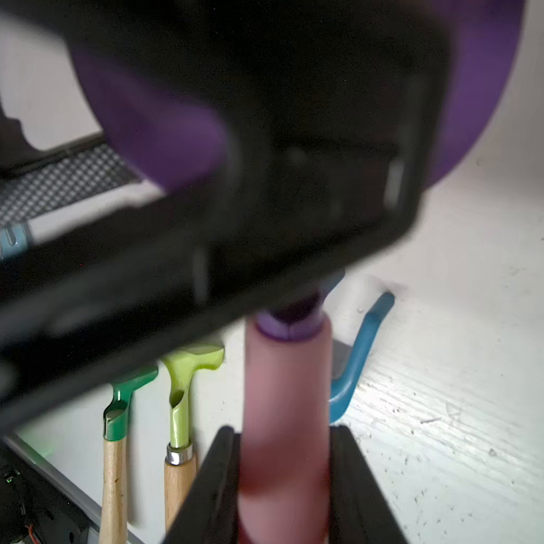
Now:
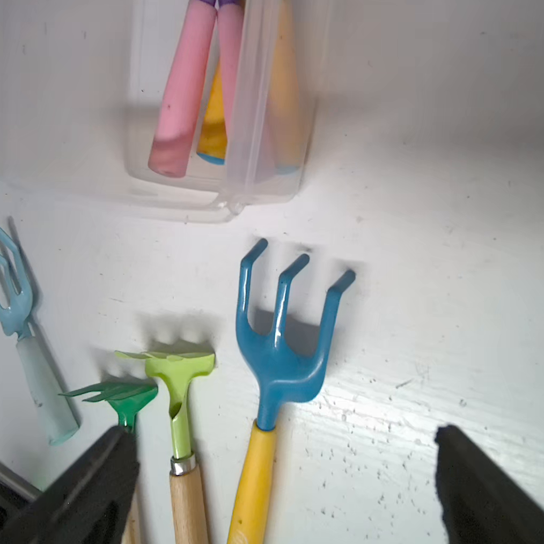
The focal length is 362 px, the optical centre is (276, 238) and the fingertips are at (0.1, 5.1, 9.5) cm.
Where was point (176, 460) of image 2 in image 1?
[173, 449]
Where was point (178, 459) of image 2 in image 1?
[176, 448]
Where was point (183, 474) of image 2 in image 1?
[179, 464]
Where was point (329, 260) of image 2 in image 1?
[366, 277]
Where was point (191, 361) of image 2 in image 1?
[198, 353]
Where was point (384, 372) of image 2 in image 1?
[411, 404]
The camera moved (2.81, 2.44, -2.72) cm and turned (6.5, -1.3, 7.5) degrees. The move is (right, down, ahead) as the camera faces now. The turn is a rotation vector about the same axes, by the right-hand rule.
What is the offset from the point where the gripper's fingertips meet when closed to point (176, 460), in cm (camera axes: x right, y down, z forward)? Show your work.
Match in image 1: (173, 449)
Lens distortion: small
Without the rotation = (173, 449) rotated by (-6.5, 1.3, -7.5) degrees = (207, 519)
Parallax in y = 519 - 460 = 59 px
Pixels from centre = 519 - 238 = 281 px
Depth = (focal length * move down - pixels from centre * move ahead) / parallax = (362 * 2.44 - 281 * (-2.72)) / 59 = (883.28 - (-764.32)) / 59 = 1647.6 / 59 = 27.9 cm
Right of the camera ~ -7.8 cm
Down from the camera ~ 16.0 cm
From the fingertips = (right, down, depth) - fingertips = (-7.8, 16.0, 27.9) - (0.1, 5.1, 9.5) = (-7.9, 10.9, 18.4) cm
Between the fingers? no
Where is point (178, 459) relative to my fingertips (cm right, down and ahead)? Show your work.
Match in image 1: (176, 448)
Lens distortion: small
Without the rotation = (176, 448) rotated by (-6.5, 1.3, -7.5) degrees = (210, 518)
Parallax in y = 518 - 459 = 59 px
Pixels from centre = 518 - 238 = 280 px
Depth = (focal length * move down - pixels from centre * move ahead) / parallax = (362 * 2.44 - 280 * (-2.72)) / 59 = (883.28 - (-761.6)) / 59 = 1644.88 / 59 = 27.9 cm
Right of the camera ~ -7.5 cm
Down from the camera ~ 16.0 cm
From the fingertips = (right, down, depth) - fingertips = (-7.5, 16.0, 27.9) - (0.1, 5.1, 9.5) = (-7.6, 10.9, 18.4) cm
Between the fingers? no
